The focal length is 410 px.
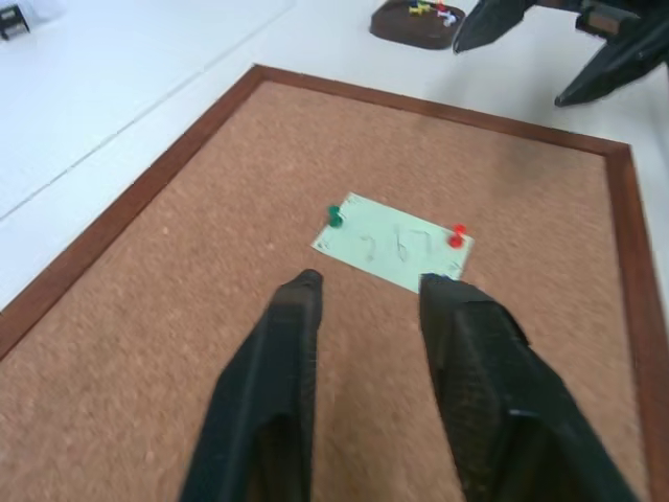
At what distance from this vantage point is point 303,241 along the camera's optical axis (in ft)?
0.73

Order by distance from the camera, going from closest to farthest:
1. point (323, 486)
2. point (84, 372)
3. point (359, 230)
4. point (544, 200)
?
point (323, 486) < point (84, 372) < point (359, 230) < point (544, 200)

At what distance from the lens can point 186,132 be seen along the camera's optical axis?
11.08 inches

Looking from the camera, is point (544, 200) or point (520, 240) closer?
point (520, 240)

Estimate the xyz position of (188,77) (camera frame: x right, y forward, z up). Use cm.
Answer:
(-12.6, 35.4, 15.2)

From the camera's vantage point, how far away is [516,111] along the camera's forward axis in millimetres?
334

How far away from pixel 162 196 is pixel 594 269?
0.24 m

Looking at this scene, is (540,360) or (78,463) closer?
(540,360)

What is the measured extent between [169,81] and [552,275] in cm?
32.8

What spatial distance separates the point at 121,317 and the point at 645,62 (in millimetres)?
275

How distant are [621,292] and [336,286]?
0.15 metres

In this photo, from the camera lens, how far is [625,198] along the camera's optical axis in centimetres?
25.3

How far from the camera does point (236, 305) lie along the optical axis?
194mm

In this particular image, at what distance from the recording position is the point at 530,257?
0.722 ft

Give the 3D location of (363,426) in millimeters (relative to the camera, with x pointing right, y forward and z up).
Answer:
(11, 161, -67)

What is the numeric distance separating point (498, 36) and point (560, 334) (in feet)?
0.57

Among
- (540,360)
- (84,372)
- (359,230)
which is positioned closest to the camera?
(540,360)

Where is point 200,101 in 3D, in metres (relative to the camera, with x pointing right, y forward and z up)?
(-0.107, 0.327, 0.121)

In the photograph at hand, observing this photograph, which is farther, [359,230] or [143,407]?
[359,230]

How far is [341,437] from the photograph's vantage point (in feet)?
0.52

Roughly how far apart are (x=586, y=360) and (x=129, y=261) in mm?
223

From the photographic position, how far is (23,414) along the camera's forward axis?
0.522 feet

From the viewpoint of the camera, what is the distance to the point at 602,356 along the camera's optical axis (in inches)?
7.26
